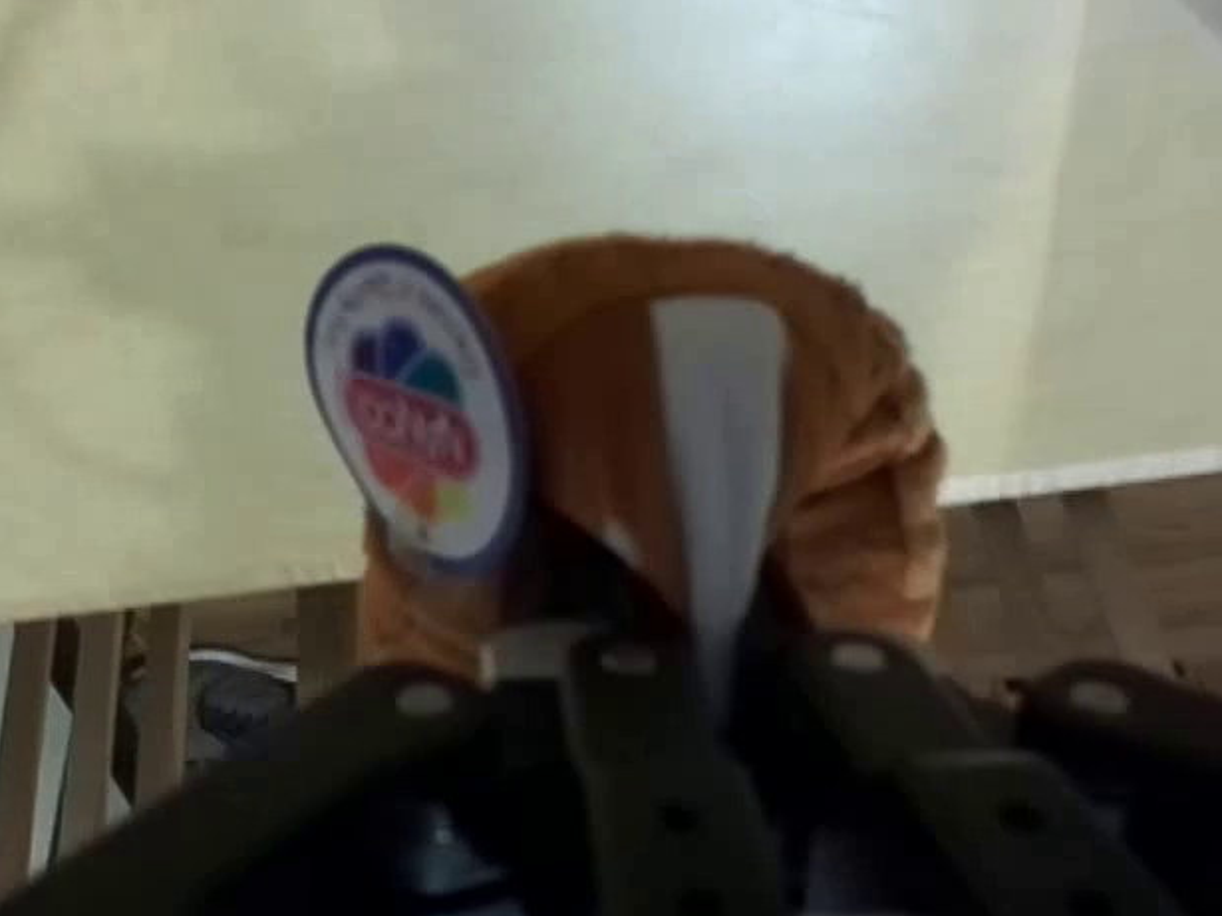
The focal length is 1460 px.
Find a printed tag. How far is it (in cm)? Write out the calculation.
Pixel: (408, 376)
Endpoints: (344, 258), (502, 559)
Size in pixels = sqrt((502 - 344)^2 + (559 - 258)^2) = 340 px
Actual size: about 3.6 cm
Depth = focal length * actual size / size in pixels = 1460 * 3.6 / 340 = 15.5 cm
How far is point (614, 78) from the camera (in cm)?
43.2
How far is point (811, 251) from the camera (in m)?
0.482
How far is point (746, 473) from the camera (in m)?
0.140
